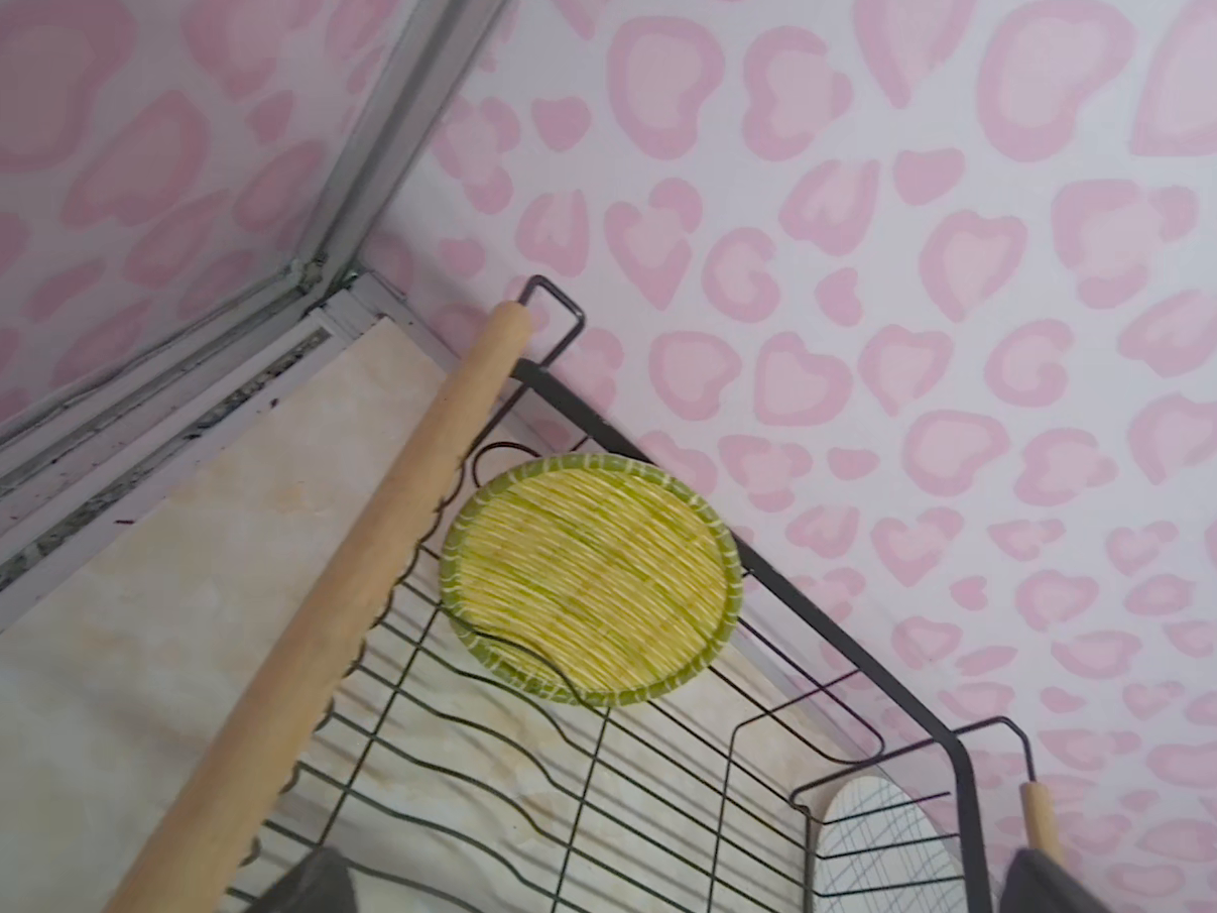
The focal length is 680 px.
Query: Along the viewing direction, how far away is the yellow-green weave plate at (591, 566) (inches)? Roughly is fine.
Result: 16 inches
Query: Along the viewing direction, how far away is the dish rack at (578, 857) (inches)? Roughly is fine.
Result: 17 inches
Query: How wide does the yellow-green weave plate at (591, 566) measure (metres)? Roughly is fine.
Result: 0.18 metres
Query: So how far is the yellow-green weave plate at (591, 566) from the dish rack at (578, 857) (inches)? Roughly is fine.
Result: 7 inches
